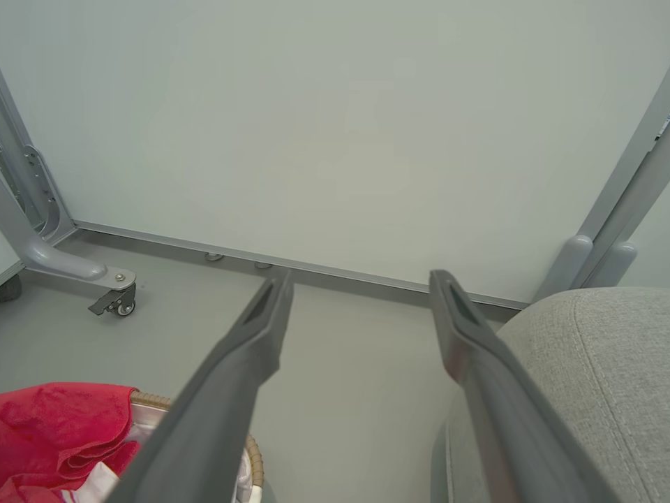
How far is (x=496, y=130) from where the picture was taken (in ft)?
1.449

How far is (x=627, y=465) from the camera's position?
17.2 centimetres

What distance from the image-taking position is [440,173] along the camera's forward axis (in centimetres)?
49.3

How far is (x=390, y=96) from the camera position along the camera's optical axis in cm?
44.5

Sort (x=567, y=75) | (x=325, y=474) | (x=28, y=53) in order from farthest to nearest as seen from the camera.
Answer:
1. (x=28, y=53)
2. (x=325, y=474)
3. (x=567, y=75)

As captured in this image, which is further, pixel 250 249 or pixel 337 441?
pixel 250 249

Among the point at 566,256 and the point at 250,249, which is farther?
the point at 250,249

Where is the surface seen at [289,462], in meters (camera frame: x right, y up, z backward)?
(-0.060, -0.281, -0.455)

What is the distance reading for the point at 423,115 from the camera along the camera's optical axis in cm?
45.1

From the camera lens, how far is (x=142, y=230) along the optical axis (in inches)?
27.47

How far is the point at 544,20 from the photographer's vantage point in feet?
1.186

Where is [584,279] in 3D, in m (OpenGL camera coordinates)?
(0.408, -0.046, -0.537)

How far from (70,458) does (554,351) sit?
45.6cm

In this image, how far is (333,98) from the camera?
1.519 ft

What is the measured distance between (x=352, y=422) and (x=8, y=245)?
0.647m

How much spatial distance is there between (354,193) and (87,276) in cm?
48.6

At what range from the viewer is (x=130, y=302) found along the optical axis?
24.63 inches

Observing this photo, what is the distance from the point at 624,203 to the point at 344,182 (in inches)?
16.03

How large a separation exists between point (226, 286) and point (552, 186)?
603 millimetres

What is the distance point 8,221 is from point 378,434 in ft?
2.236

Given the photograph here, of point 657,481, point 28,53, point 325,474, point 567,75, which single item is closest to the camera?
point 657,481

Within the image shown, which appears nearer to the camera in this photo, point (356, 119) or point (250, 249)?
point (356, 119)

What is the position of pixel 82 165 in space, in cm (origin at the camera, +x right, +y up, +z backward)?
(-46.1, 15.7, -62.8)
